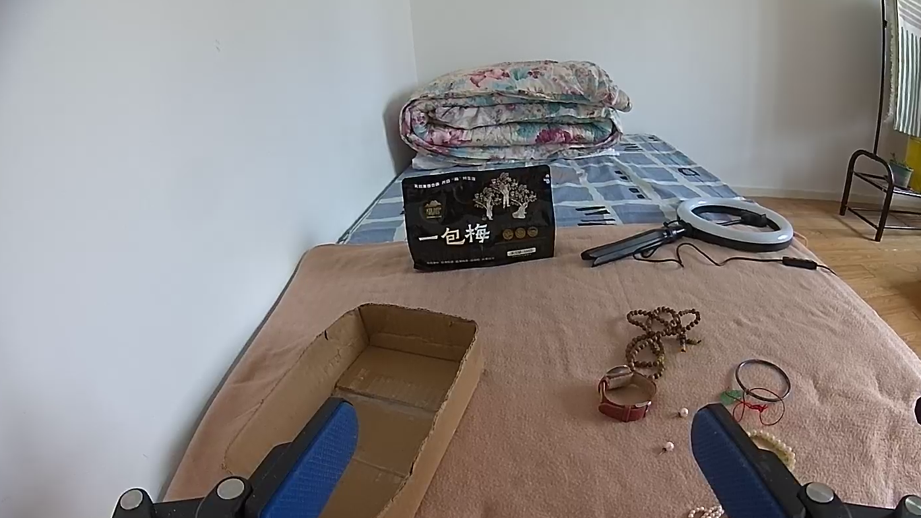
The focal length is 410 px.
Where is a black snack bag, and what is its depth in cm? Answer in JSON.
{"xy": [466, 218], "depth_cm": 62.8}
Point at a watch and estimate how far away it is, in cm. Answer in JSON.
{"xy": [619, 377], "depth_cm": 40.4}
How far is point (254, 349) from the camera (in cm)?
48.4
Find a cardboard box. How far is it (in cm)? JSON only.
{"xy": [407, 367], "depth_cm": 45.0}
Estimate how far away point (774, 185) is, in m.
1.801
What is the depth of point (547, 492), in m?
0.314
